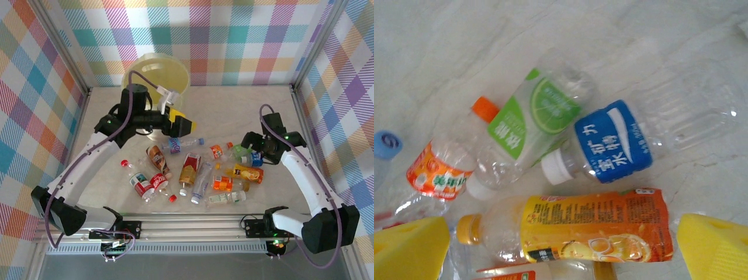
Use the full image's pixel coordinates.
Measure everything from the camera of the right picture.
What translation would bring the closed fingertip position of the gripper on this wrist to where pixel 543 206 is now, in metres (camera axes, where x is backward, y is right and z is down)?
(-0.116, -0.015, 0.025)

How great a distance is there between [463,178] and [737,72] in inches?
11.18

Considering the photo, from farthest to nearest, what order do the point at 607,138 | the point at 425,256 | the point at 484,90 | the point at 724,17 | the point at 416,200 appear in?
the point at 484,90
the point at 416,200
the point at 724,17
the point at 607,138
the point at 425,256

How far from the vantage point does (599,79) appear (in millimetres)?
235

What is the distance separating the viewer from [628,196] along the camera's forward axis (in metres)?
0.194

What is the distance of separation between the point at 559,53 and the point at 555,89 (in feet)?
0.245

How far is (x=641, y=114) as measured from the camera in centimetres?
21.4

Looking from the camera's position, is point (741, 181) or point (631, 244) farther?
point (741, 181)

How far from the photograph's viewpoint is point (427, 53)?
0.920 ft

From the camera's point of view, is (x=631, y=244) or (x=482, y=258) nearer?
(x=631, y=244)

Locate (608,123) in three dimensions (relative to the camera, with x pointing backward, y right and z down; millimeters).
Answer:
(-177, 38, -13)

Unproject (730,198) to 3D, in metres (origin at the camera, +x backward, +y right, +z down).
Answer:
(-0.215, 0.163, 0.055)

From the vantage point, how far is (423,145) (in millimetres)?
289

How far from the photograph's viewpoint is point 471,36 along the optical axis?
26.5 cm

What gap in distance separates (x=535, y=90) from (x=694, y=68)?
0.500 ft

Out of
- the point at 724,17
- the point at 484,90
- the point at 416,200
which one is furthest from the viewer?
the point at 484,90

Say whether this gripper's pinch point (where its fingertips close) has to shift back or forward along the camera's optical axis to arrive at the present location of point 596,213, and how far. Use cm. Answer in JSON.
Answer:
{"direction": "forward", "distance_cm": 9.8}

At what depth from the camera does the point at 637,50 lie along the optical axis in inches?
8.88

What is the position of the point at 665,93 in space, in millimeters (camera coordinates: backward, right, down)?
(-222, 104, -46)

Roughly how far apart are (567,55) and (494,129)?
110 millimetres

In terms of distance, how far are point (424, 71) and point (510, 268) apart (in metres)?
0.253

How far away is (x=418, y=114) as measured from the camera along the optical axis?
28.8 cm

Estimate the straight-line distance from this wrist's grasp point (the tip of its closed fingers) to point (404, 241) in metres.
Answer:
0.054

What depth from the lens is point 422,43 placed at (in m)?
0.281

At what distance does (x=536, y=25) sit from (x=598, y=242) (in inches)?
8.79

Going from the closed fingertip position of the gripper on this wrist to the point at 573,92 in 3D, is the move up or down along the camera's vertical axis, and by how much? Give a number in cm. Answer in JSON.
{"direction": "up", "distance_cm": 7.4}

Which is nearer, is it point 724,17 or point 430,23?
point 724,17
